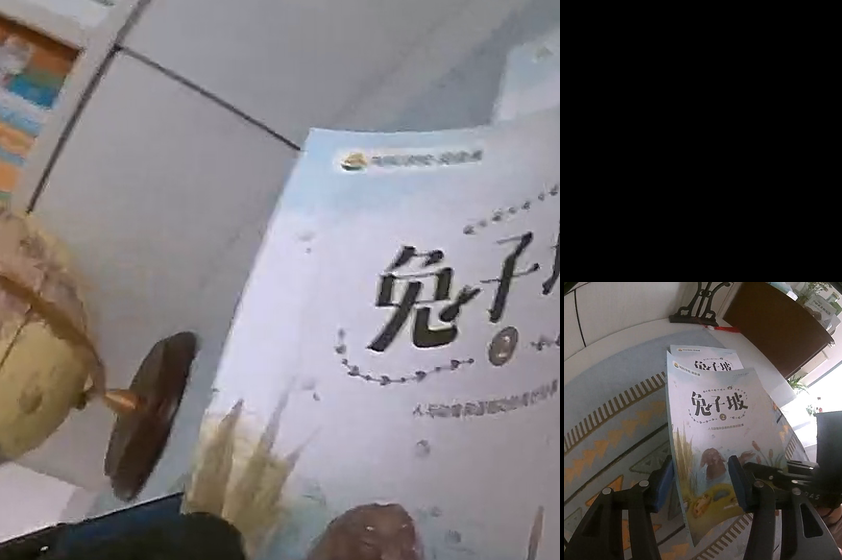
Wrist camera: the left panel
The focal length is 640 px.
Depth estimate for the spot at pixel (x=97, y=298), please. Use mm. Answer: Roughly 579 mm from the viewpoint.
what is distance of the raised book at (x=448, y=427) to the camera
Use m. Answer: Around 0.157 m.
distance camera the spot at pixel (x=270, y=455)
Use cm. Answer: It's about 17.9 cm away.
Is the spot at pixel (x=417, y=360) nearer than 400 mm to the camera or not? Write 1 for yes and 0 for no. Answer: 1
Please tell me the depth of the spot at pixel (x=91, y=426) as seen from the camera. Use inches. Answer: I'd estimate 26.9 in.
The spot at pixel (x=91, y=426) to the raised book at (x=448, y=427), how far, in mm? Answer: It comes to 594 mm.
